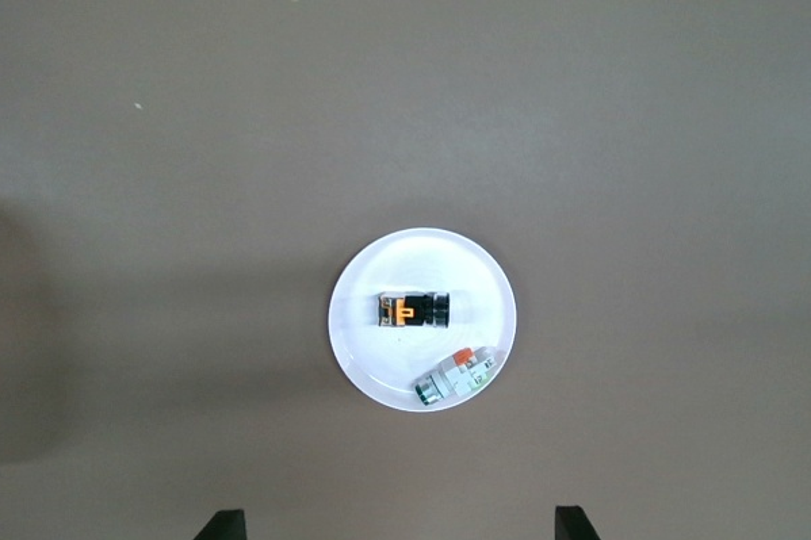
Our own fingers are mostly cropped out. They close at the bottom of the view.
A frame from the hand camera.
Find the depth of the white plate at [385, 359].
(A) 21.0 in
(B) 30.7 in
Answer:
A
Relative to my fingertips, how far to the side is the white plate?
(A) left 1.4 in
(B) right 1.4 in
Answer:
A
